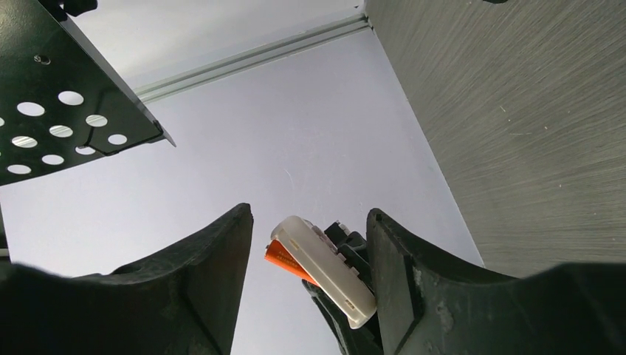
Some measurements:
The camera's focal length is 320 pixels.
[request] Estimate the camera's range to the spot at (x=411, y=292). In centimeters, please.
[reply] Roughly 7.7 centimeters from the viewpoint.
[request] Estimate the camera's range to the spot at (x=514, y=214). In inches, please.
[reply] Depth: 18.8 inches.
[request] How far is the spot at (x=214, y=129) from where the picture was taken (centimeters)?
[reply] Around 76.2 centimeters.
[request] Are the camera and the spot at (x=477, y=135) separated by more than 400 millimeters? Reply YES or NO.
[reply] YES
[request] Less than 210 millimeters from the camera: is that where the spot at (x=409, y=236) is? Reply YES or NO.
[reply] YES
